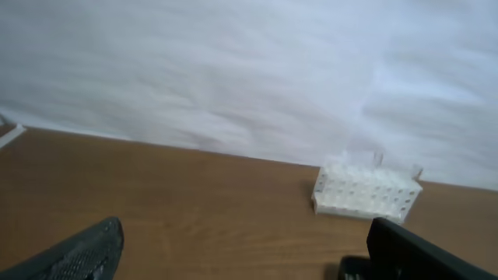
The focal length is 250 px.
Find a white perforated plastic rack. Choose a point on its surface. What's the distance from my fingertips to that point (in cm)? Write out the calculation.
Where the fingertips would meet: pixel (244, 233), depth: about 9.7 cm
White perforated plastic rack: pixel (360, 191), depth: about 47.2 cm
Ahead = object depth - fingertip depth = 47.2 - 9.7 = 37.5 cm
Right of the fingertips: about 21.8 cm
Down from the fingertips: about 6.0 cm
Distance = sqrt(ahead^2 + right^2 + down^2) = sqrt(37.5^2 + 21.8^2 + 6.0^2) = 43.8 cm
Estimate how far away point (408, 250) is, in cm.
7.4
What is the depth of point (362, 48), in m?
0.538
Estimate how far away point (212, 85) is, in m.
0.581
